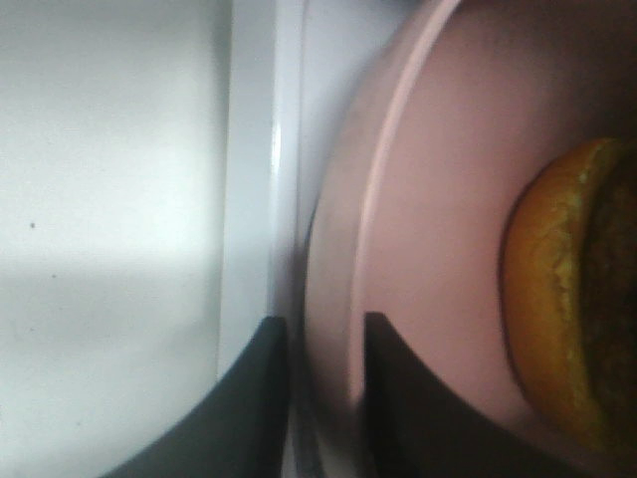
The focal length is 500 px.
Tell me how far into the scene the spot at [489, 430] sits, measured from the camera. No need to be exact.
7cm.
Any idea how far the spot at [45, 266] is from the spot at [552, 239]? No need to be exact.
Straight line: 14cm.
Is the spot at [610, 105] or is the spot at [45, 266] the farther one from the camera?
I'd go with the spot at [610, 105].
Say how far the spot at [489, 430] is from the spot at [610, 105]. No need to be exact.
~15cm
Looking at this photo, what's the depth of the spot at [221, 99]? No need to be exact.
Maybe 16cm.
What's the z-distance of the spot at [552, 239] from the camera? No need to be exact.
Depth: 15cm.
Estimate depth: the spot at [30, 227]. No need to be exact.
It's 13cm away.
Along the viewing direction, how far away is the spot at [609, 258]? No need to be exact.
Estimated at 14cm.
